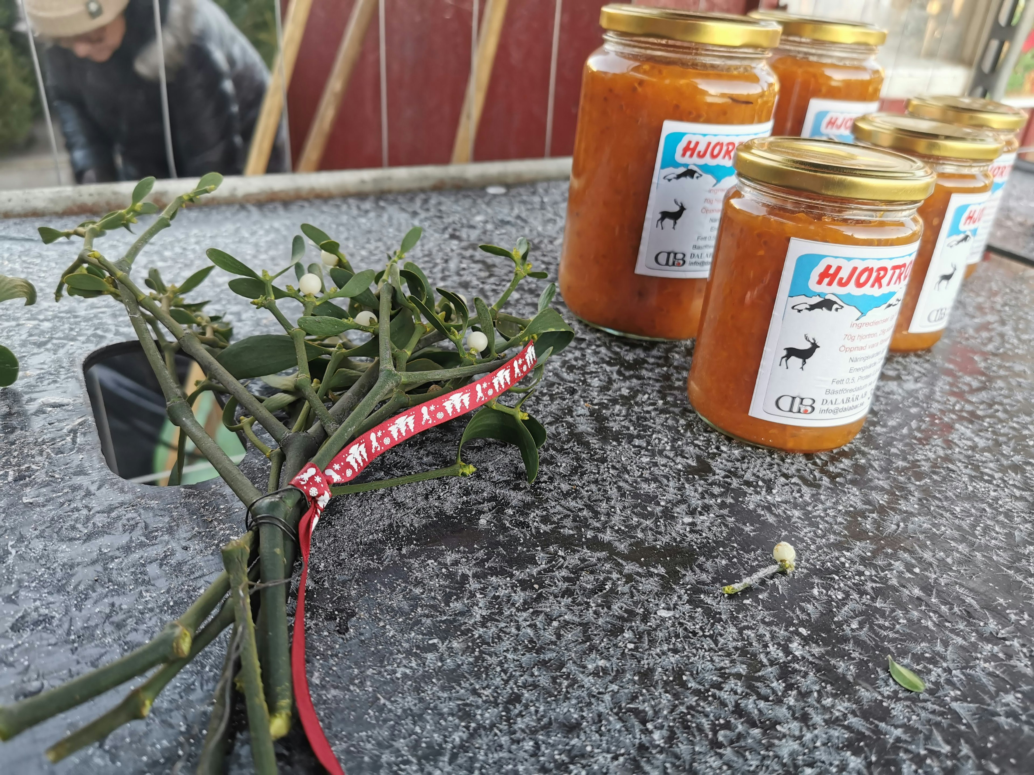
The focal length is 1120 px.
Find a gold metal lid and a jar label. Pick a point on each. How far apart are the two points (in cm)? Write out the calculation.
Gold metal lid: pixel (833, 168), depth ≈ 36.7 cm
Jar label: pixel (830, 331), depth ≈ 38.7 cm
Difference across the image ≈ 5.2 cm
Depth difference = 38.7 - 36.7 = 2.0 cm
Distance = √(difference across the image² + depth difference²) = √(5.2² + 2.0²) = 5.6 cm
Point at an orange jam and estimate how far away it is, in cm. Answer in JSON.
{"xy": [659, 163], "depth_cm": 44.7}
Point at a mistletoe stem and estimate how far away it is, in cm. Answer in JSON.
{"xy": [185, 411], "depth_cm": 36.4}
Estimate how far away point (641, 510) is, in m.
0.38
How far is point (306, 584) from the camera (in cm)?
33.4
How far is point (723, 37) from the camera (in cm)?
42.1
